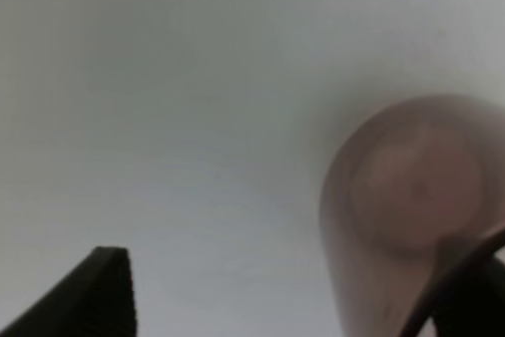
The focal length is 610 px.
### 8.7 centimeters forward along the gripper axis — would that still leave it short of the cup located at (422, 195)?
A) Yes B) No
B

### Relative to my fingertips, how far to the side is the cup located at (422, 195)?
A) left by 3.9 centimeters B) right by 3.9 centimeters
B

